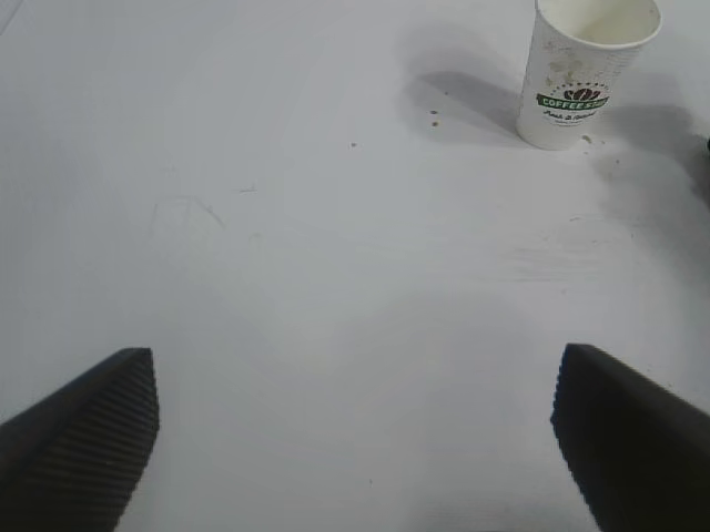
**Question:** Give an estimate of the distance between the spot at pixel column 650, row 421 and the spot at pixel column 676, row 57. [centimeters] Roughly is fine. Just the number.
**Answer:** 53

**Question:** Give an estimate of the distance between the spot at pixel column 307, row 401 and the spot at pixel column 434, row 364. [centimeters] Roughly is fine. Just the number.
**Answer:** 8

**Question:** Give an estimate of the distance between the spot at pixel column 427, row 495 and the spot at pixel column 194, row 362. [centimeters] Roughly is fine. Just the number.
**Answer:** 16

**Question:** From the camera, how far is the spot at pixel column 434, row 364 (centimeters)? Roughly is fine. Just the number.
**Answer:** 37

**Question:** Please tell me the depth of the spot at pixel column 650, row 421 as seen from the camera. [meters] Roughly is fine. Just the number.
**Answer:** 0.09

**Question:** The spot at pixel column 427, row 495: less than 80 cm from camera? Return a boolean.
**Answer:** True

